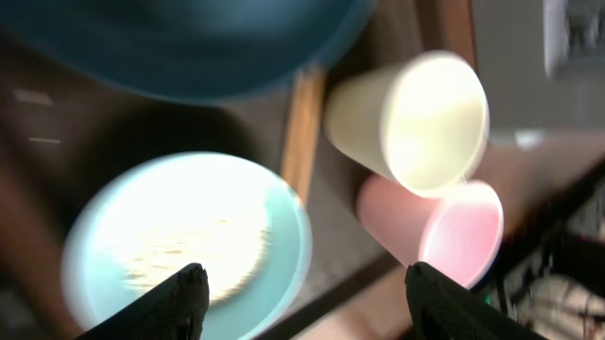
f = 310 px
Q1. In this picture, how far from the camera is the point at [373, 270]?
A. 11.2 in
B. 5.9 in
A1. A

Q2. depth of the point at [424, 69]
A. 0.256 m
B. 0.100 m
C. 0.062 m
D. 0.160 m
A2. D

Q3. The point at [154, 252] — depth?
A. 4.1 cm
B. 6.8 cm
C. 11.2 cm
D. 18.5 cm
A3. D

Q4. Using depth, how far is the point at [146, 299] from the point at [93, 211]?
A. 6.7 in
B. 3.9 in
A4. B

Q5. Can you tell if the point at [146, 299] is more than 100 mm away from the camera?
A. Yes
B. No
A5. B

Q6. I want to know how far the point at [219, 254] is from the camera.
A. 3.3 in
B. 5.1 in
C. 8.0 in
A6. C

